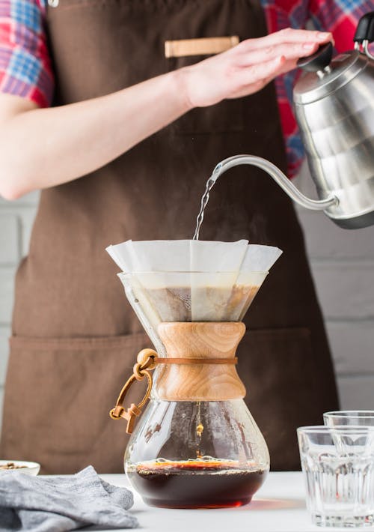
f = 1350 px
What's the actual width across the glass coffee maker near (x=193, y=389)? [m] Round it.
In reality, the glass coffee maker near (x=193, y=389) is 0.1 m wide.
Which is bigger, the kettle lid near (x=326, y=73) or the glass coffee maker near (x=193, y=389)?
For the glass coffee maker near (x=193, y=389) versus the kettle lid near (x=326, y=73), the larger object is the glass coffee maker.
From the camera, how far is the glass coffee maker near (x=193, y=389)? [m] Round it.
The photo places the glass coffee maker near (x=193, y=389) at a depth of 1.2 m.
Which is further off, the paper coffee filter near (x=194, y=277) or the kettle lid near (x=326, y=73)?
Ranking the paper coffee filter near (x=194, y=277) and the kettle lid near (x=326, y=73) by depth, the farther comes out as the kettle lid.
Please give distance of the leather cord tie near (x=143, y=372) from the kettle lid near (x=326, y=73). [m] Round it.
As the crow flies, the leather cord tie near (x=143, y=372) to the kettle lid near (x=326, y=73) is 0.4 m.
In this picture, how far from the camera is the leather cord tie near (x=143, y=372)? [m] Round it.
As far as I can tell, the leather cord tie near (x=143, y=372) is 1.2 m from the camera.
